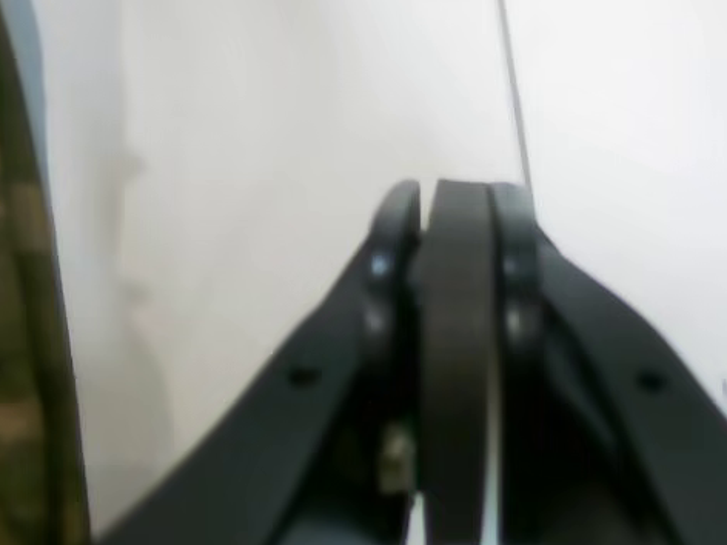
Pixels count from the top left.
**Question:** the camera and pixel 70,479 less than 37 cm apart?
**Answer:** yes

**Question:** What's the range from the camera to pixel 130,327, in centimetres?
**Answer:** around 18.5 cm

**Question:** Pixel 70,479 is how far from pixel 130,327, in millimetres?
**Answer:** around 34 mm

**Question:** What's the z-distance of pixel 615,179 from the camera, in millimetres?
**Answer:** around 153 mm

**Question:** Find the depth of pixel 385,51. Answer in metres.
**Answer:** around 0.166 m

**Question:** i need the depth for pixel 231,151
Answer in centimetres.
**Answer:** around 17.7 cm

